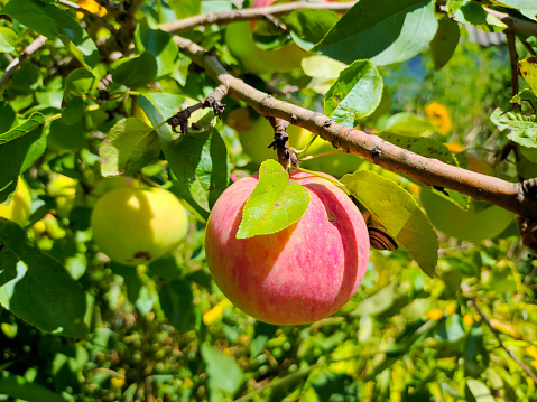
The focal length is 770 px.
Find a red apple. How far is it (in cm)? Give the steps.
Location: (289, 255)
Edge pixels: (207, 260), (368, 251)
Span in pixels = sqrt((368 - 207)**2 + (260 - 251)**2) = 161 px
Actual span ~ 7.2 cm
Depth = focal length * actual span / span in pixels = 770 * 7.2 / 161 = 34.4 cm
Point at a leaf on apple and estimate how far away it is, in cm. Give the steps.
Location: (397, 215)
Edge pixels: (357, 170), (437, 259)
Span in pixels = sqrt((437 - 357)**2 + (259 - 170)**2) = 120 px
Actual span ~ 5.3 cm
Depth = focal length * actual span / span in pixels = 770 * 5.3 / 120 = 34.0 cm
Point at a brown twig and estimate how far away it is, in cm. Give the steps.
Location: (512, 59)
Edge pixels: (509, 28), (515, 94)
Span in pixels = sqrt((515 - 509)**2 + (94 - 28)**2) = 66 px
Actual span ~ 3.8 cm
Depth = focal length * actual span / span in pixels = 770 * 3.8 / 66 = 44.3 cm
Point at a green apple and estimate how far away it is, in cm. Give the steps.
Location: (138, 224)
Edge pixels: (93, 227), (187, 221)
Span in pixels = sqrt((187 - 93)**2 + (227 - 221)**2) = 94 px
Actual span ~ 5.7 cm
Depth = focal length * actual span / span in pixels = 770 * 5.7 / 94 = 46.7 cm
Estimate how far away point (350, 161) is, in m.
0.479
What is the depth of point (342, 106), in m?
0.392
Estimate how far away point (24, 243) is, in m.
0.441
